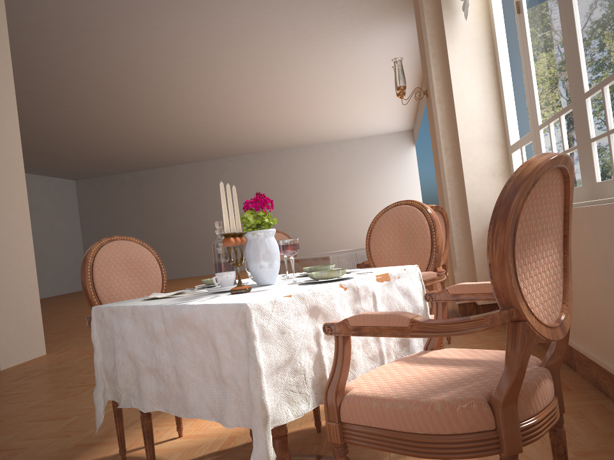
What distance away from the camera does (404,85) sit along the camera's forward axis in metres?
4.83

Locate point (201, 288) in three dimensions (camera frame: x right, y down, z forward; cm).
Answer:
(-39, 21, 208)

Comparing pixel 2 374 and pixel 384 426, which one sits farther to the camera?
pixel 2 374

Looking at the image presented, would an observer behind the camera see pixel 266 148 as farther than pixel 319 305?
Yes

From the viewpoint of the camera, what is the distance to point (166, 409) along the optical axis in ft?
5.22

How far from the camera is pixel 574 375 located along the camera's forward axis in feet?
8.88

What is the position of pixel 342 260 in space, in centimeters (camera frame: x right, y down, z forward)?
(24, 21, 388)

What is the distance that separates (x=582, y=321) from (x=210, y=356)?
73.5 inches

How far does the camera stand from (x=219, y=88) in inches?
441

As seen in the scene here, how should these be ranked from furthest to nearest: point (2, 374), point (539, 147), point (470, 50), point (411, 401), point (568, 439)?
1. point (2, 374)
2. point (470, 50)
3. point (539, 147)
4. point (568, 439)
5. point (411, 401)

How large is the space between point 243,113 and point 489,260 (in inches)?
508

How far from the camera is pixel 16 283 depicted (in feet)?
17.4

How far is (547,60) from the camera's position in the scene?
3109mm

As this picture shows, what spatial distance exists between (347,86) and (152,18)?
5544 mm

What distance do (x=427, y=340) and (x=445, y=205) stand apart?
306 cm

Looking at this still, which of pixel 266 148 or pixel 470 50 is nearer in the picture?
pixel 470 50

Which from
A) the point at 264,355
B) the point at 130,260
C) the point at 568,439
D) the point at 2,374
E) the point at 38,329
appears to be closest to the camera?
the point at 264,355

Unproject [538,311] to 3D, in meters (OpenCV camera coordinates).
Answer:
(0.50, 0.18, 1.22)

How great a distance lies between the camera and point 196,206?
20.0 meters

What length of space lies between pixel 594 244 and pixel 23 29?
758cm

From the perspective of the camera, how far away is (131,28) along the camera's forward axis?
25.7ft

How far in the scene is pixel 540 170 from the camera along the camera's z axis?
1.15 meters

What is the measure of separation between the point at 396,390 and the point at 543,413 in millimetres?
328
